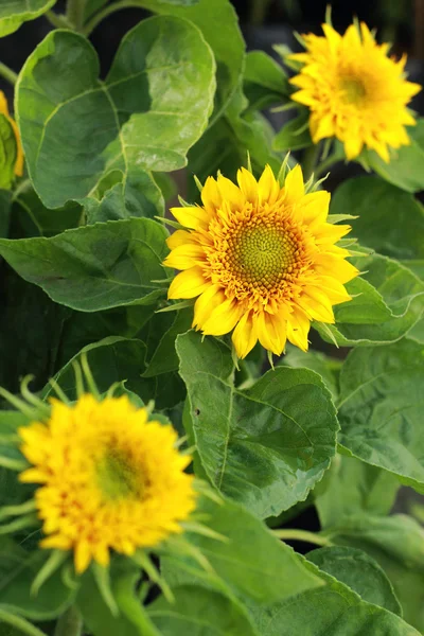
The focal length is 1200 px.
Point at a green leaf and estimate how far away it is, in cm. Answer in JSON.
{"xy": [113, 111], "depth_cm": 84.3}
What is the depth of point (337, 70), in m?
0.88
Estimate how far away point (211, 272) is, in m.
0.71
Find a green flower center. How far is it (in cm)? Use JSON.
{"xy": [263, 254], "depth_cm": 72.3}
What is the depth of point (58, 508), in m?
0.57
